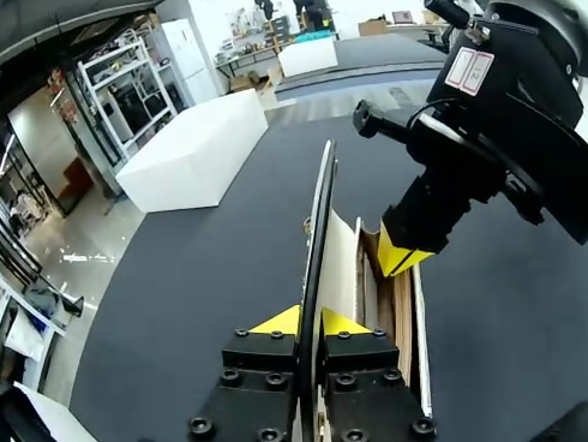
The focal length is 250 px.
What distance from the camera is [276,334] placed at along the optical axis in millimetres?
88

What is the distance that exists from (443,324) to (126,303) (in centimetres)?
55.9

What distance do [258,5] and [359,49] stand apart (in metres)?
3.477

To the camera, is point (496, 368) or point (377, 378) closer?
point (377, 378)

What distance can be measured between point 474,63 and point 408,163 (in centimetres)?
41.6

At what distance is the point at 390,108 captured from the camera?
26.63 inches

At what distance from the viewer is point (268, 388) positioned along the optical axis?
6.6 cm

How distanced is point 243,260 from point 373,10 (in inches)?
200.05

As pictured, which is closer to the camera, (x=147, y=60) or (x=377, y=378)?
(x=377, y=378)

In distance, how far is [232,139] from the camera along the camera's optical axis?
603 mm

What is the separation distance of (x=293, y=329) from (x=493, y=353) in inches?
10.88

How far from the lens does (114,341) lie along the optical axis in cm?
36.2

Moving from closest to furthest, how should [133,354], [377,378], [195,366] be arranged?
[377,378]
[195,366]
[133,354]

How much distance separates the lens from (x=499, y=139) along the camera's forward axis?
0.079 meters

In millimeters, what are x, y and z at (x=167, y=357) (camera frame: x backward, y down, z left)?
(-321, 212, 201)

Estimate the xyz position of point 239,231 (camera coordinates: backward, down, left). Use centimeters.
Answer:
(-47.8, 1.9, 10.4)

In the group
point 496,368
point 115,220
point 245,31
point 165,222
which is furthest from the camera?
point 245,31

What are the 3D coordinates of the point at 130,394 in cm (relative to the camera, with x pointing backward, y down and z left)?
(-27.8, 28.3, 27.5)

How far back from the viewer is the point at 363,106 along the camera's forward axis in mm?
112

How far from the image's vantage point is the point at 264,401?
6.0 centimetres

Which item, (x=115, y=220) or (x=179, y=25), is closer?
(x=115, y=220)

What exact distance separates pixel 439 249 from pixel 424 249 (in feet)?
0.047

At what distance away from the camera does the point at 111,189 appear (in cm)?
282.6
